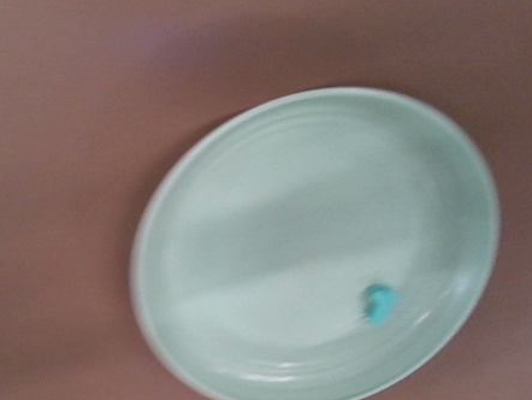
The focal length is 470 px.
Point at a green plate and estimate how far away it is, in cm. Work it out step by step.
Location: (187, 221)
Edge pixels: (144, 336), (485, 165)
Apparent size = sqrt((485 - 144)^2 + (336 - 165)^2) = 381 px
Actual size ≈ 19.7 cm
Distance from the camera = focal length * actual size / apparent size = 470 * 19.7 / 381 = 24.3 cm
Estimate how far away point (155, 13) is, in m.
0.21
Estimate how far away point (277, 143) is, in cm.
23.4
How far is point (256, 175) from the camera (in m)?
0.24
